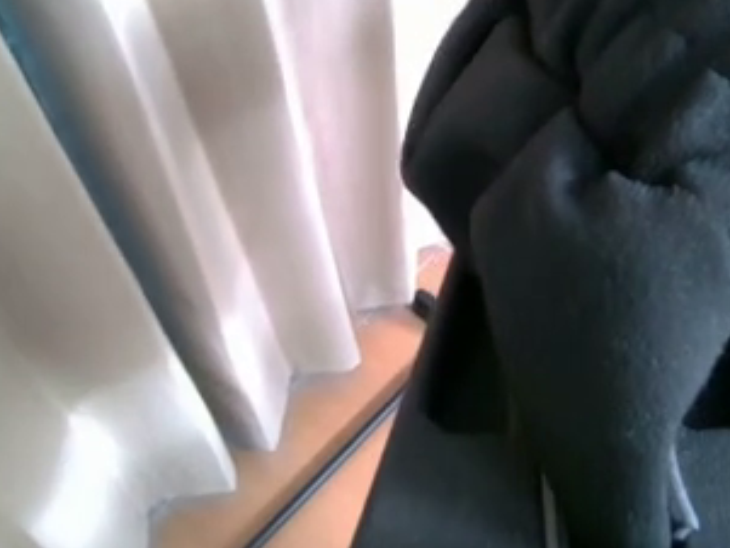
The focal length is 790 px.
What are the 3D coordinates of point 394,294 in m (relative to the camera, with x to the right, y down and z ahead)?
(0.060, 0.038, 1.497)

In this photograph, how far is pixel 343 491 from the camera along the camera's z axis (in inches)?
53.48

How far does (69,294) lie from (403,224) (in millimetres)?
566

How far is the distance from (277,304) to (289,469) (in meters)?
0.371

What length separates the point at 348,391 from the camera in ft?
4.820

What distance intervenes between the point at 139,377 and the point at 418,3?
578 mm

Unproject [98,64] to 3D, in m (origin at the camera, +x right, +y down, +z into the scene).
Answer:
(-0.223, -0.180, 0.715)

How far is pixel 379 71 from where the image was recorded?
100.3 cm

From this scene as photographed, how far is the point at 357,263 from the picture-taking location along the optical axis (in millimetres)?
1383

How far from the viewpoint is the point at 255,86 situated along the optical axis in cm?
84.8

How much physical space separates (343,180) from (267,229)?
0.192m

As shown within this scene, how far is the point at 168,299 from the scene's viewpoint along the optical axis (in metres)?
0.987

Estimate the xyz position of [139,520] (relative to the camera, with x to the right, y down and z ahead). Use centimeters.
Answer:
(-33.1, 37.0, 129.2)

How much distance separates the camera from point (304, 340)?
1.293 meters

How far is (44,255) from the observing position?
0.841 meters

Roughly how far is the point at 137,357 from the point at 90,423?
0.365 feet

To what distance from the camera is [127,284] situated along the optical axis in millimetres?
919

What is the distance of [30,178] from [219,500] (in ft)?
2.506
